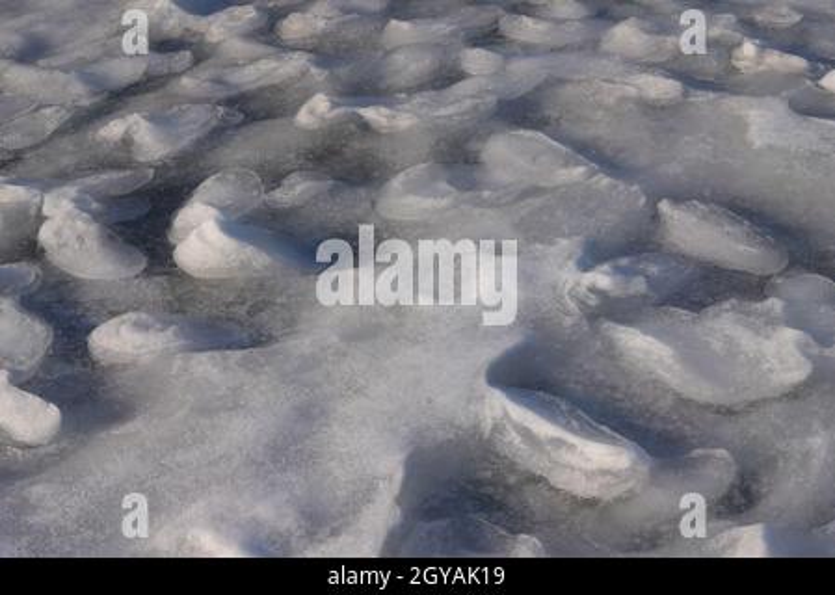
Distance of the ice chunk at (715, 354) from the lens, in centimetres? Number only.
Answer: 337.4
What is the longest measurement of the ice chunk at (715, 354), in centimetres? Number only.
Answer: 47.0
